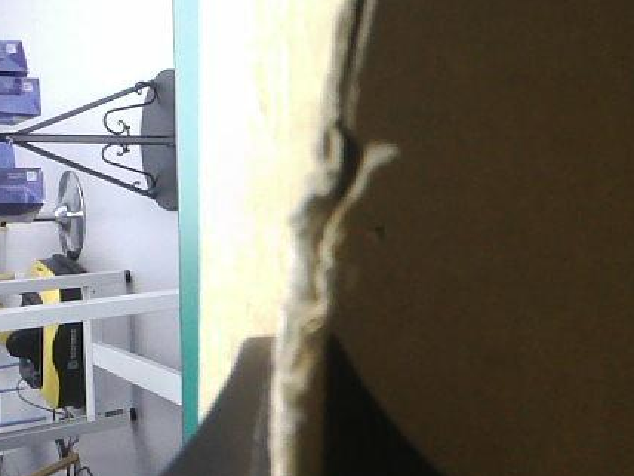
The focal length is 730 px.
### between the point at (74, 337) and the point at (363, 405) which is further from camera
point at (74, 337)

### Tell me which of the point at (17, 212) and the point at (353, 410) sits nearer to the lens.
point at (353, 410)

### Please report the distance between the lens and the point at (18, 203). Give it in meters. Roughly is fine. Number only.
2.1

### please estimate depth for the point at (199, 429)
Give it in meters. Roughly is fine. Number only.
0.1

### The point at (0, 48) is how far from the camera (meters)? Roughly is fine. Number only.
2.2

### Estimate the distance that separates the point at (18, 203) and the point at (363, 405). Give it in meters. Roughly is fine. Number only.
2.2

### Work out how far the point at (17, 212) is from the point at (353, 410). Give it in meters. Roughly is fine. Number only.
2.2

